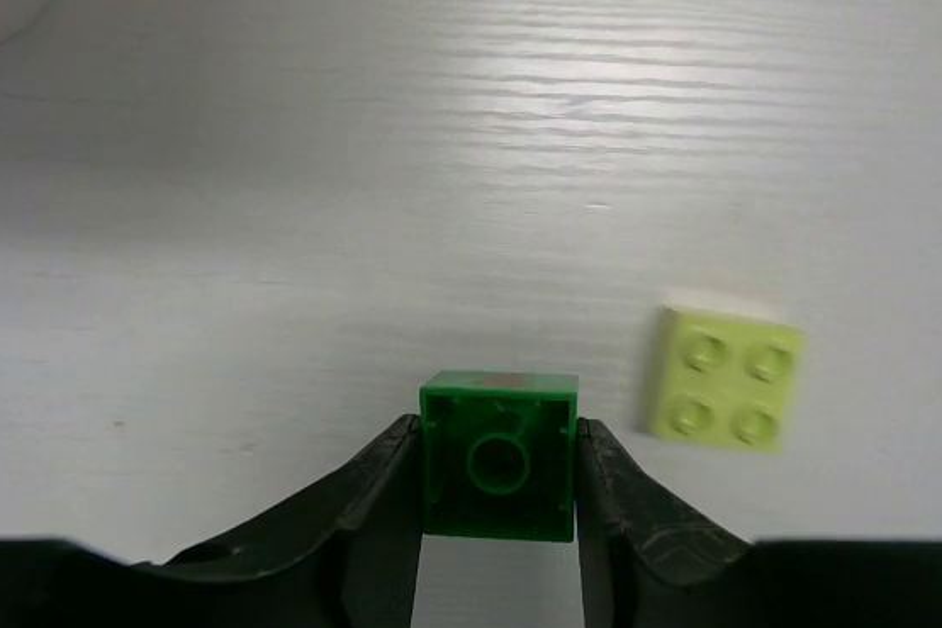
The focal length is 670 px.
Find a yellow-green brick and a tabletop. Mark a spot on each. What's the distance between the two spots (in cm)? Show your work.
Yellow-green brick: pixel (727, 377), depth ≈ 16.1 cm
Tabletop: pixel (335, 150), depth ≈ 16.7 cm
Difference in the image plane ≈ 11.2 cm
Depth difference = 16.7 - 16.1 = 0.6 cm
Straight-line distance = √(difference in the image plane² + depth difference²) = √(11.2² + 0.6²) = 11.2 cm
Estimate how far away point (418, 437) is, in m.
0.13
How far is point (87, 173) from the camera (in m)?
0.17
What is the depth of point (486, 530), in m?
0.14
